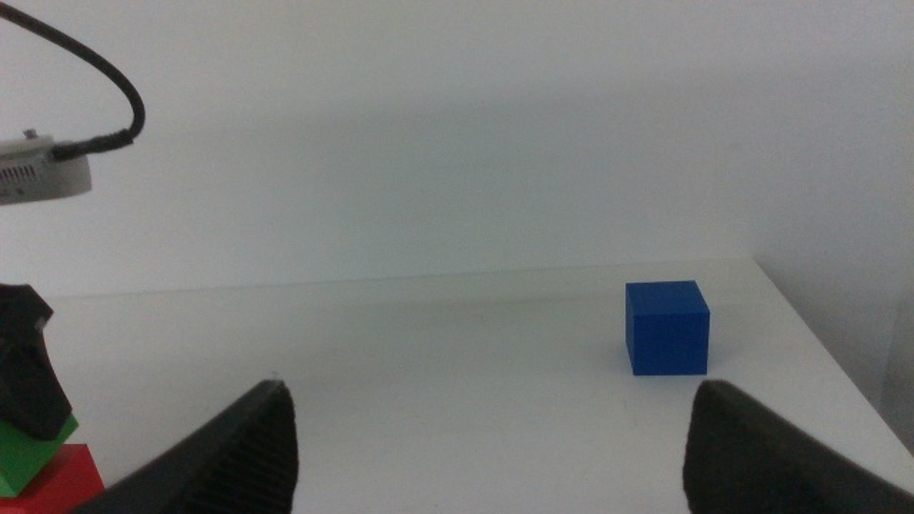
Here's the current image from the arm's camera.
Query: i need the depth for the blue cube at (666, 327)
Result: The depth is 44.6 cm.
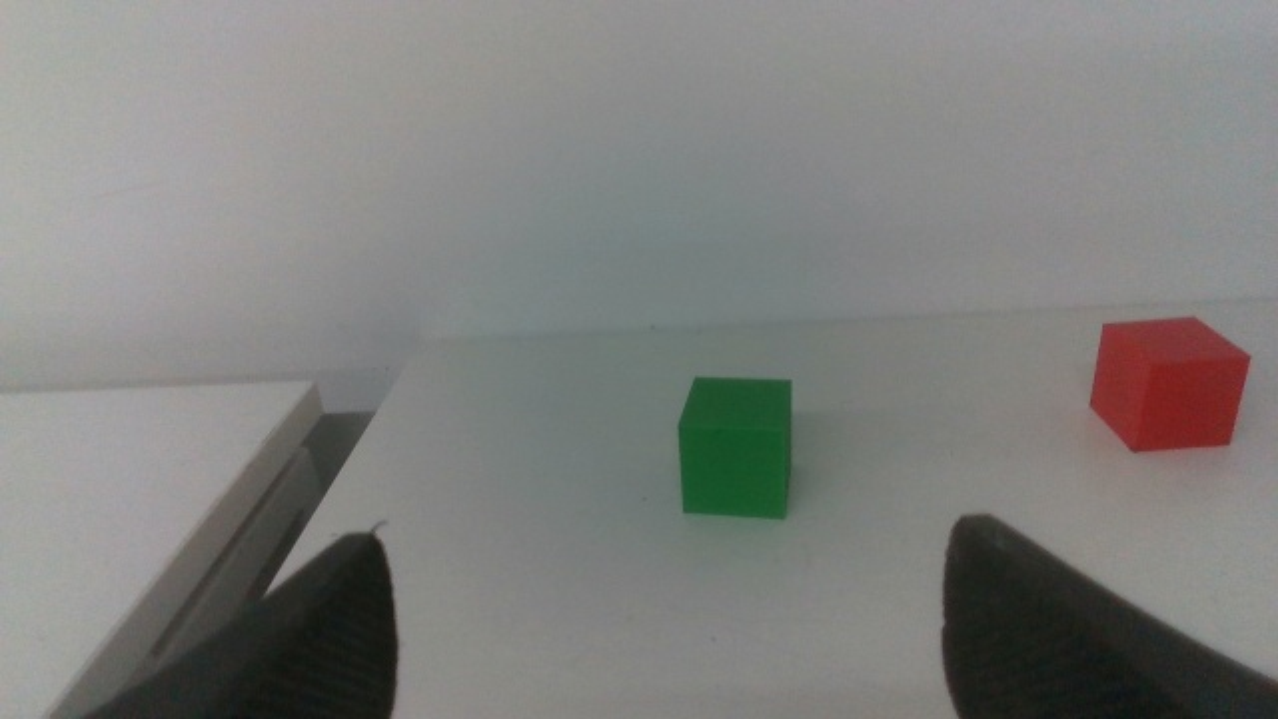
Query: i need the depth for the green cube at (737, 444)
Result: The depth is 42.9 cm.
